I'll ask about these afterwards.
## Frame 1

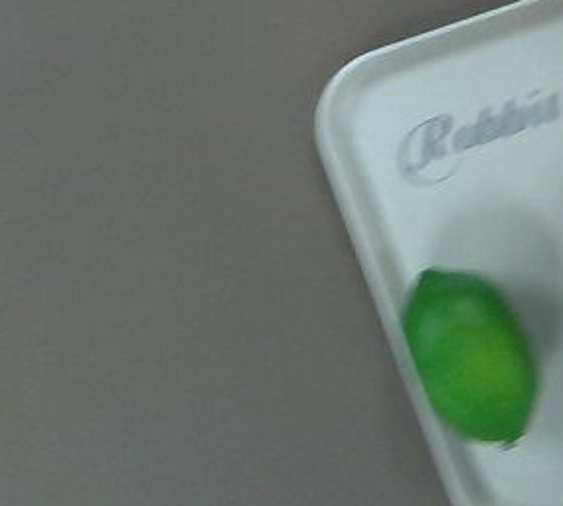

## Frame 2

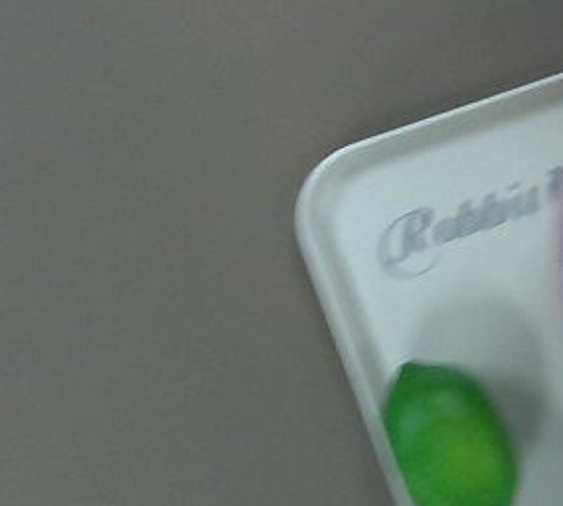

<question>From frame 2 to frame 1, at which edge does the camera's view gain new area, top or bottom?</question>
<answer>Bottom</answer>
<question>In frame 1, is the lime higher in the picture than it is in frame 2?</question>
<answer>Yes</answer>
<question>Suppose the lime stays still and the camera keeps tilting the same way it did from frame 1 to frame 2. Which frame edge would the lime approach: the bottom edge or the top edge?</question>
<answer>The bottom edge</answer>
